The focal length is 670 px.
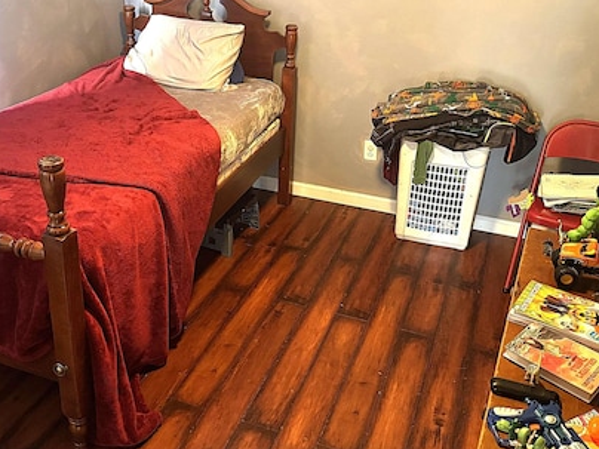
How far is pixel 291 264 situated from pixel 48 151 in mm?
1156

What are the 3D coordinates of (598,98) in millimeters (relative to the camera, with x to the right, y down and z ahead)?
(1286, -546, 2920)

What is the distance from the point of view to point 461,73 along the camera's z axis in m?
3.08

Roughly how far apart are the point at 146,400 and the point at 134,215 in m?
0.62

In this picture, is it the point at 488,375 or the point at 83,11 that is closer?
the point at 488,375

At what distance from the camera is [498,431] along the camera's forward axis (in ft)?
4.59

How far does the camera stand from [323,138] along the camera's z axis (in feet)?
11.3

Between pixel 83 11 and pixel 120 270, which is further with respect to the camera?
pixel 83 11

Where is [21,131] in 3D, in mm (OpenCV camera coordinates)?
(-1051, -352, 2478)

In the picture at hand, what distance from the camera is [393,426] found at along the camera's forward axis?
2.16m

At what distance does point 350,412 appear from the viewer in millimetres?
2201

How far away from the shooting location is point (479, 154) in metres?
2.87

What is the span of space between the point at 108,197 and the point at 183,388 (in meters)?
0.69

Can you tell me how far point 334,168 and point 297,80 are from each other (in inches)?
19.5

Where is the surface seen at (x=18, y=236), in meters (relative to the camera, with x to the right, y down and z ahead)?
(-0.77, 0.03, 1.81)

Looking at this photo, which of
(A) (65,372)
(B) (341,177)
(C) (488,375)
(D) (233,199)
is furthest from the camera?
(B) (341,177)

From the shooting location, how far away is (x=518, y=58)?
2.97 metres

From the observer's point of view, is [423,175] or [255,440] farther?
[423,175]

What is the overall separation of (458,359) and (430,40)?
4.79 ft

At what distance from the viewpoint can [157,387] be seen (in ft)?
7.38

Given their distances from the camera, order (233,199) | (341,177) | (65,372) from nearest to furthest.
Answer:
(65,372), (233,199), (341,177)

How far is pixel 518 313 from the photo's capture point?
1.74 m

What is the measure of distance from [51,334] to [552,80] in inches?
90.7
